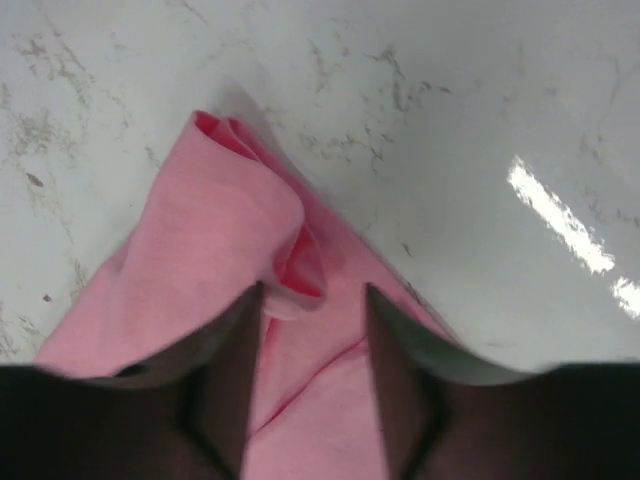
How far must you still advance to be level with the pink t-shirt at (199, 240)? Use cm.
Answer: 3.4cm
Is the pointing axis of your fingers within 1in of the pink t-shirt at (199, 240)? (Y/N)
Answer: N
